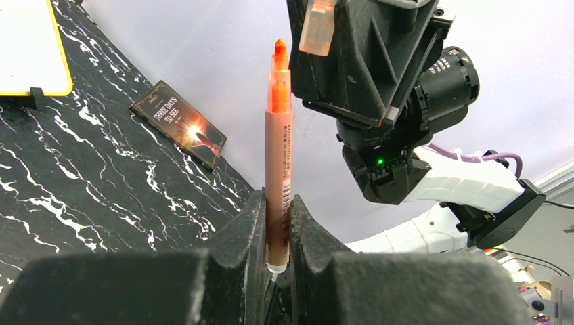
**Question:** How long is the orange pen at pixel 279,110 in actual size, in cm? Return JSON.
**Answer:** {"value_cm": 9.5}

**Question:** Width across the orange pen at pixel 279,110, please. Answer in cm. Return JSON.
**Answer:** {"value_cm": 1.0}

**Question:** Estimate how far from the lens the whiteboard at pixel 32,55 is. Answer in cm. Return JSON.
**Answer:** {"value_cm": 38.9}

